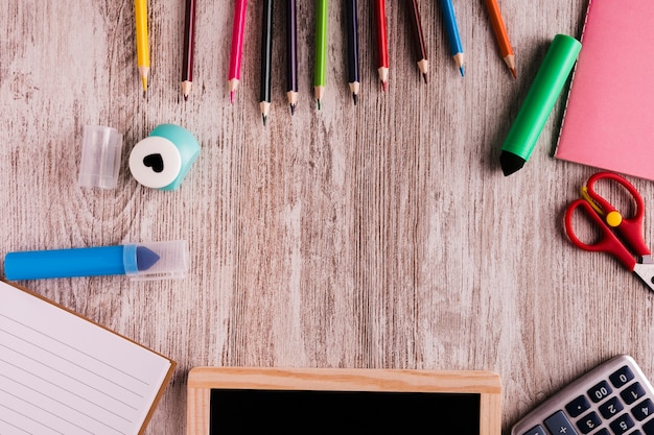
> How far is the clear plastic cap at (156, 260) from me, looking through this camera?
55.4 cm
> How far away does the blue highlighter at (100, 262) sit from the point where this was shot?
54.9 cm
> Depth estimate for the green marker at (539, 102), please.
54.3 cm
> Please give distance of the clear plastic cap at (156, 260) from the red scissors handle at (626, 223).
29.2 cm
> How far back from the lens is the red scissors handle at (626, 223)?
55.3 cm
